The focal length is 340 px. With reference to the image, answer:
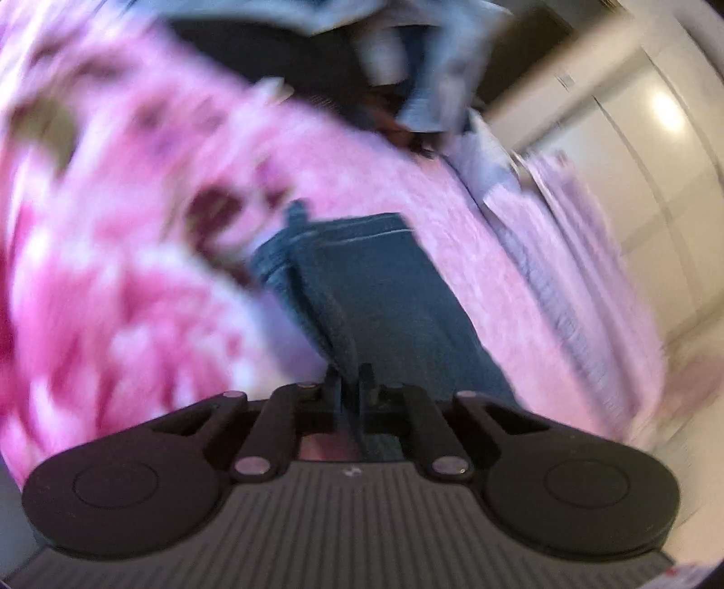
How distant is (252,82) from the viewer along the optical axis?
10.38 inches

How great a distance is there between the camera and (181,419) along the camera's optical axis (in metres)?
0.074

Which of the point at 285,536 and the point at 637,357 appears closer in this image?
the point at 285,536

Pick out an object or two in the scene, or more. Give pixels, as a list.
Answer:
- pants [375, 289]

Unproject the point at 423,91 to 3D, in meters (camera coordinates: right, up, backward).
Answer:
(0.094, 0.265, -0.385)

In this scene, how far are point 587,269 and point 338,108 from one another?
0.613 m

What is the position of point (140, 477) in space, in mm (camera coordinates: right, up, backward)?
(-42, -37, -49)

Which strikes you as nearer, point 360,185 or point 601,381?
point 360,185

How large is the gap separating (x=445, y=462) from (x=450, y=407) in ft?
0.099

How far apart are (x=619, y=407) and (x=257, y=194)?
3.030 ft

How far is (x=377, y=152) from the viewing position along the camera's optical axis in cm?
40.4

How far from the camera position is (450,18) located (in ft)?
0.928

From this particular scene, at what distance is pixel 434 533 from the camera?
4.3 centimetres

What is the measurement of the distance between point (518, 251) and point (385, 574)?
74.4 cm

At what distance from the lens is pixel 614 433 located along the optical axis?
0.643 metres

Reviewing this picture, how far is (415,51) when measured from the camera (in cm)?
34.3

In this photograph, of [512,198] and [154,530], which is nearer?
[154,530]

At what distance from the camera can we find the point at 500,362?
0.345m
